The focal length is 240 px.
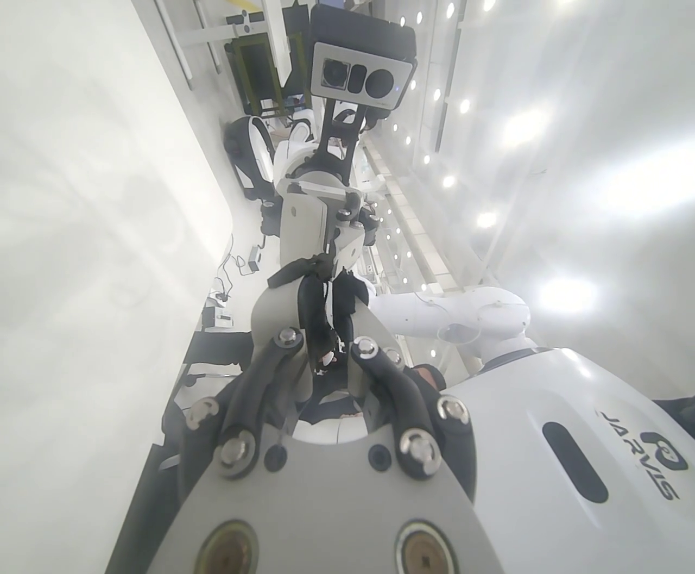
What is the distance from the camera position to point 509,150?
11.804 ft

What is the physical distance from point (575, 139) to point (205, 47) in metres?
3.935

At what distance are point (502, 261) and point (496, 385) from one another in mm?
4378

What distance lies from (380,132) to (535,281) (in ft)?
17.152

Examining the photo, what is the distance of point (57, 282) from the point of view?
0.724 feet

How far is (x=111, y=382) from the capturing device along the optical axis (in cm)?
25.7

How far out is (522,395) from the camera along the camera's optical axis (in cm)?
31.6

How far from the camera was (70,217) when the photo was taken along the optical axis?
0.239 meters

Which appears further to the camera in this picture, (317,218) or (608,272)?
(608,272)

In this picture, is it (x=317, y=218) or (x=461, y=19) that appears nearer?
(x=317, y=218)

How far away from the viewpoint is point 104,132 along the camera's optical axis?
0.944 feet

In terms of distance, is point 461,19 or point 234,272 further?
point 461,19

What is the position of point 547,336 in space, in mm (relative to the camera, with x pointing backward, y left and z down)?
(-3295, -2906, 692)

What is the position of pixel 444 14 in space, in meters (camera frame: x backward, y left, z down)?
(-4.495, -2.059, -5.018)

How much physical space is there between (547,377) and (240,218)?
2.480m

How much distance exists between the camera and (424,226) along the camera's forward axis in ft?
18.480

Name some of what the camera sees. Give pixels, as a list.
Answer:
- zip tie [288, 272]

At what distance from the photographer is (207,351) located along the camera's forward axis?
103.9 cm
